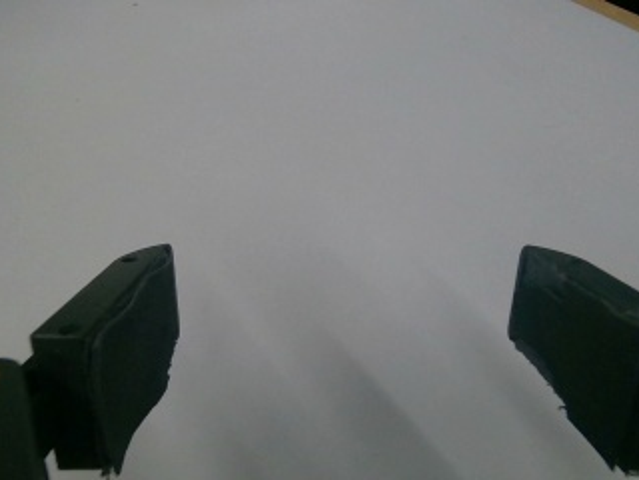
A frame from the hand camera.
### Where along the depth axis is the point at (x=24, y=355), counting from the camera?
roughly 0.122m

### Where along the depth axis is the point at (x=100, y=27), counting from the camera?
roughly 0.241m

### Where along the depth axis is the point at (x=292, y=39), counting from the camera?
roughly 0.256m

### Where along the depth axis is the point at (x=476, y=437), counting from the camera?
roughly 0.123m

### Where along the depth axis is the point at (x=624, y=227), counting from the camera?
roughly 0.186m

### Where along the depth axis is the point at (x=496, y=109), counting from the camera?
roughly 0.233m

